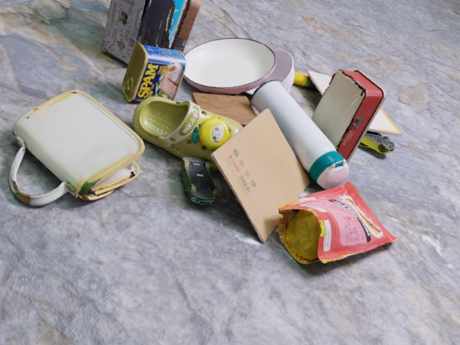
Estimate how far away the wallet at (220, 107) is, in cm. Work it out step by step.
Opposite edges: (193, 92), (254, 117)
True size across the line of sight ~ 11.9 cm
Size in pixels = sqrt((254 - 193)**2 + (117 - 92)**2) = 66 px
Focal length ~ 600 px
Distance from the camera = focal length * true size / size in pixels = 600 * 11.9 / 66 = 108.2 cm
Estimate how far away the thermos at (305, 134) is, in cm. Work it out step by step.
Opposite edges: (259, 86), (342, 184)
True size across the line of sight ~ 22.6 cm
Size in pixels = sqrt((342 - 259)**2 + (184 - 86)**2) = 128 px
Distance from the camera = focal length * true size / size in pixels = 600 * 22.6 / 128 = 105.9 cm
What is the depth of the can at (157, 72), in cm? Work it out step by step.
Opposite edges: (125, 72), (184, 72)
True size across the line of sight ~ 10.2 cm
Size in pixels = 184 - 125 = 59 px
Distance from the camera = focal length * true size / size in pixels = 600 * 10.2 / 59 = 103.7 cm
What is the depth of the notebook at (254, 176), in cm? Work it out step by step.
Opposite edges: (228, 139), (278, 224)
True size across the line of sight ~ 15.1 cm
Size in pixels = sqrt((278 - 228)**2 + (224 - 139)**2) = 99 px
Distance from the camera = focal length * true size / size in pixels = 600 * 15.1 / 99 = 91.5 cm
